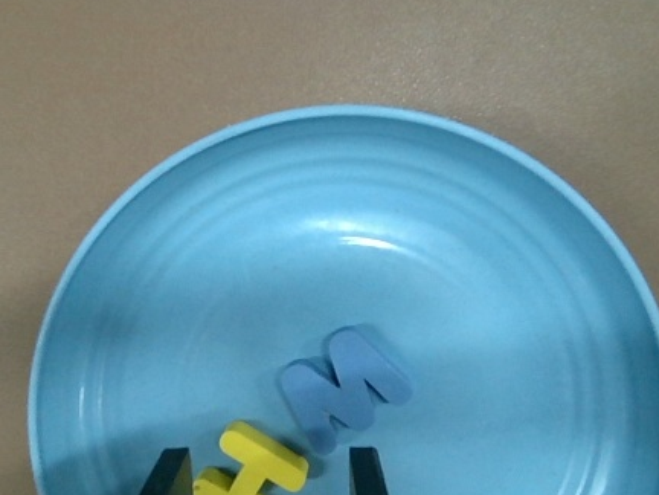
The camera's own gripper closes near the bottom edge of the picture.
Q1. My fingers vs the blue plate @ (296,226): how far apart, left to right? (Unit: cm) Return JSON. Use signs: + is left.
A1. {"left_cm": -0.7}

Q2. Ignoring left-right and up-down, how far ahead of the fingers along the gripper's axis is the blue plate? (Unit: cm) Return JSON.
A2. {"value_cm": 3.4}

